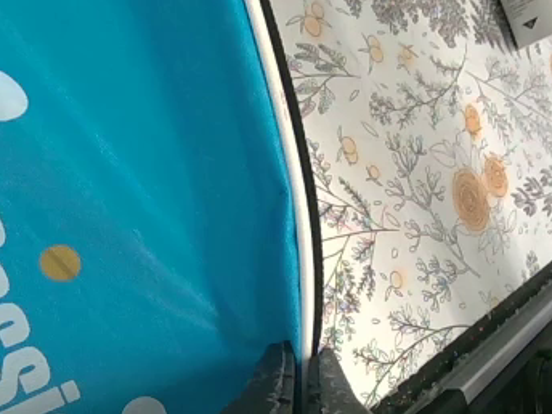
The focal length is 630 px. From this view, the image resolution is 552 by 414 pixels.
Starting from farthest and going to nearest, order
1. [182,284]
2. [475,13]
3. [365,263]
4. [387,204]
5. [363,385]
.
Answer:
[475,13] → [387,204] → [365,263] → [363,385] → [182,284]

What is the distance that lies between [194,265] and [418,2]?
0.971 ft

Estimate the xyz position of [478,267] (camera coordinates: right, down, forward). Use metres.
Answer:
(0.120, 0.035, 0.362)

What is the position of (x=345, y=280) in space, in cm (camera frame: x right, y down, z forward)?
(3.2, 3.3, 28.2)

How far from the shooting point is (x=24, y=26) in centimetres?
15.0

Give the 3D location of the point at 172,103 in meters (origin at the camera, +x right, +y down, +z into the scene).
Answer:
(-0.023, -0.023, 0.147)

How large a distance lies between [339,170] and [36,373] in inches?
7.38

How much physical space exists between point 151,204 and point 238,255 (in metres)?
0.024

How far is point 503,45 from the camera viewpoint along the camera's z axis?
17.94 inches

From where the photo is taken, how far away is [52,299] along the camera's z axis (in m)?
0.143

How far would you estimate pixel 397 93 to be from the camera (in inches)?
13.70

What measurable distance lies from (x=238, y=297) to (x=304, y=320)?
0.058ft

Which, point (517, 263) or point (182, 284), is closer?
point (182, 284)

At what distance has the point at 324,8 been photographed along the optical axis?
0.323 m

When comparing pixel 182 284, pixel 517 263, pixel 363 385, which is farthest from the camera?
pixel 517 263

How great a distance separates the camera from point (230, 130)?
0.464 feet

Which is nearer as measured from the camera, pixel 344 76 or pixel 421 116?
pixel 344 76

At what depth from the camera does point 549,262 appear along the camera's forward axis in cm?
42.7

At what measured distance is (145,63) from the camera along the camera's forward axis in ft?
0.485

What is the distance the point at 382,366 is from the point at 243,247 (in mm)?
166

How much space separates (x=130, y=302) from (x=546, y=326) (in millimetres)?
327

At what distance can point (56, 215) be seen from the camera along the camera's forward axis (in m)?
0.146

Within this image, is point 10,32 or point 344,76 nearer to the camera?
point 10,32
